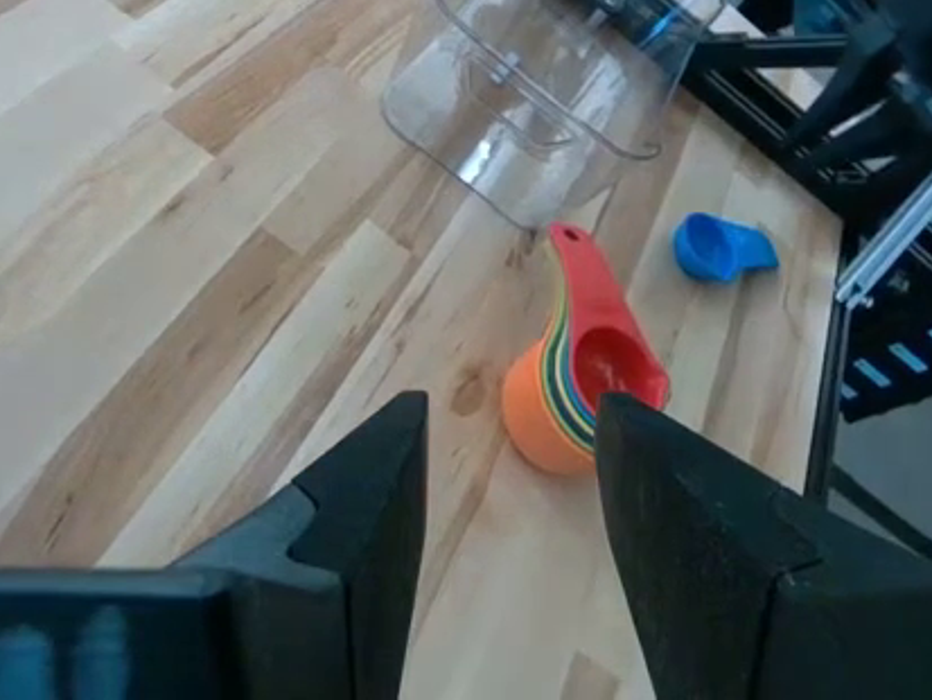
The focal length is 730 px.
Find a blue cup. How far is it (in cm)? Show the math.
Position in the image: (721, 247)
Edge pixels: (724, 220), (724, 283)
Size in pixels = 283 - 220 = 63 px
True size ~ 5.1 cm
Distance = focal length * true size / size in pixels = 730 * 5.1 / 63 = 59.1 cm
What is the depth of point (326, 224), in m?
0.433
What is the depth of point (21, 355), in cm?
32.8
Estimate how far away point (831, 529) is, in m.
0.065
